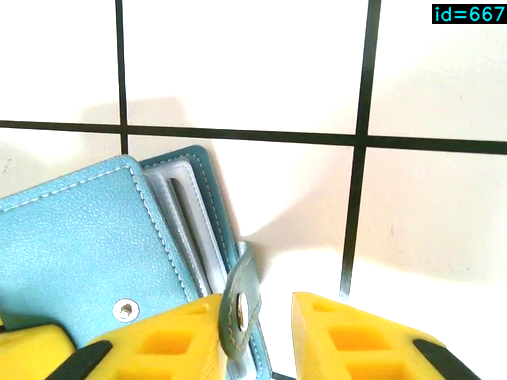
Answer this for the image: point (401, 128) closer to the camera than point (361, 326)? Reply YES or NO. NO
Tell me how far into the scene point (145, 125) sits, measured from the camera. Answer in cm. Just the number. 13
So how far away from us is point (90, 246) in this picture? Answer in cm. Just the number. 11
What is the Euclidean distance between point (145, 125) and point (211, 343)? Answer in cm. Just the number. 10
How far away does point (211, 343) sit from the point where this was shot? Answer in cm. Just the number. 6
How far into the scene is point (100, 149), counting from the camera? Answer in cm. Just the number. 14
